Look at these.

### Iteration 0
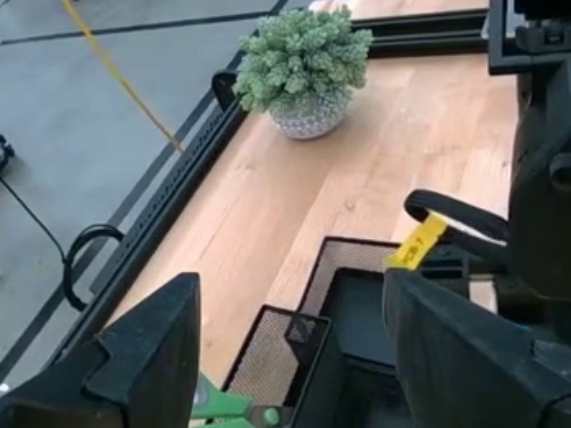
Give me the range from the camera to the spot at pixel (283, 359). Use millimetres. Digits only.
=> 370

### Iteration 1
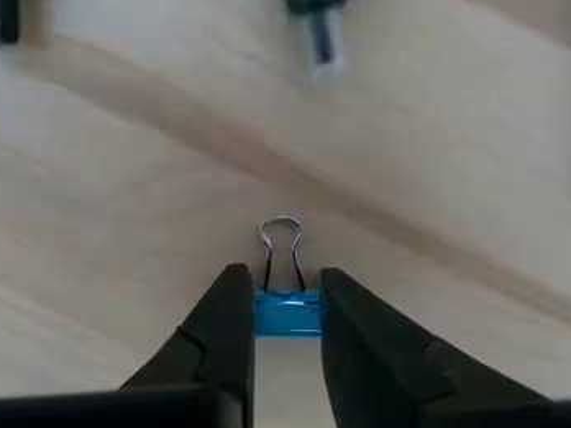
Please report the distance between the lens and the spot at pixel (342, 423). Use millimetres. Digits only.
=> 89
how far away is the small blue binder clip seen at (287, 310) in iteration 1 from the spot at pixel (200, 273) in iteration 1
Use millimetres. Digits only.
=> 20

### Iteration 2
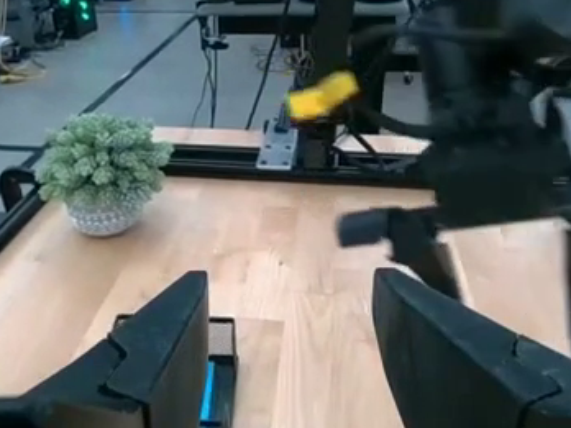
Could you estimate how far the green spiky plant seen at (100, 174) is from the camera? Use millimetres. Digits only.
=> 571

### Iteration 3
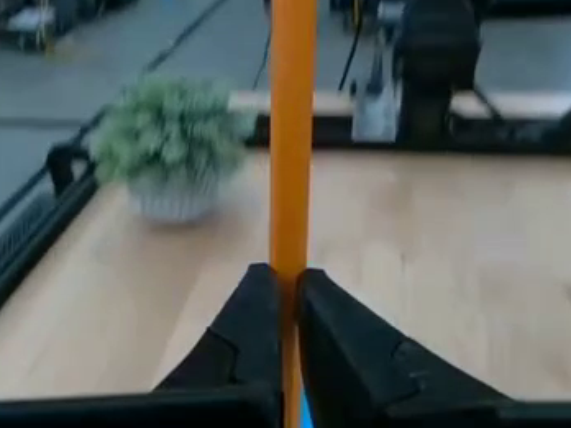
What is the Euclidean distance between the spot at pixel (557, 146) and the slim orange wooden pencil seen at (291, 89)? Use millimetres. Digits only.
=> 599

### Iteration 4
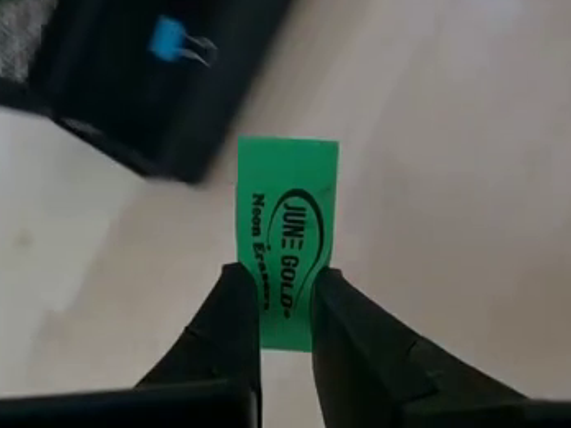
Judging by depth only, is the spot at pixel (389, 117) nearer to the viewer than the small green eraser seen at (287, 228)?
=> no
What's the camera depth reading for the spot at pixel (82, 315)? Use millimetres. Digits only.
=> 233
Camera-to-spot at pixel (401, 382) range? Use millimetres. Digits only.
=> 63

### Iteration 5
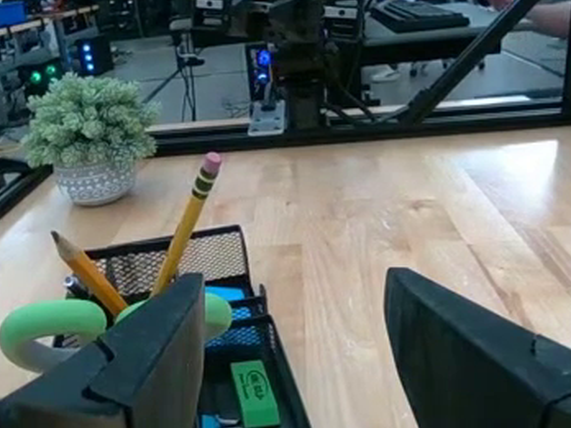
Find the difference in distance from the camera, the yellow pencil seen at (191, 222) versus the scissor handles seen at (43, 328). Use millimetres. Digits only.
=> 89
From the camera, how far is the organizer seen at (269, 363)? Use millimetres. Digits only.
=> 342
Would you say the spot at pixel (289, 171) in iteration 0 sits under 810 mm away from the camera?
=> yes
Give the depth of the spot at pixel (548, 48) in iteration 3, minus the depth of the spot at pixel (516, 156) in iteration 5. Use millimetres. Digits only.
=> 2595
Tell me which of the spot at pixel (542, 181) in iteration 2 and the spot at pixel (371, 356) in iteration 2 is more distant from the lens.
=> spot at pixel (371, 356) in iteration 2
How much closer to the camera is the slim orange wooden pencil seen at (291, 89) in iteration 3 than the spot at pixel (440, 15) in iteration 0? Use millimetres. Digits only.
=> 620
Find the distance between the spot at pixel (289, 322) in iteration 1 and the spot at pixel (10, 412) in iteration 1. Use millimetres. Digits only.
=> 78
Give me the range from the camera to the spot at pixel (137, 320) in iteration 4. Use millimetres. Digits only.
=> 224
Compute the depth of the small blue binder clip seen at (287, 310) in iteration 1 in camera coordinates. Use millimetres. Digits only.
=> 108
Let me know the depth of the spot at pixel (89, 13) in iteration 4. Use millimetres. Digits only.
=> 184
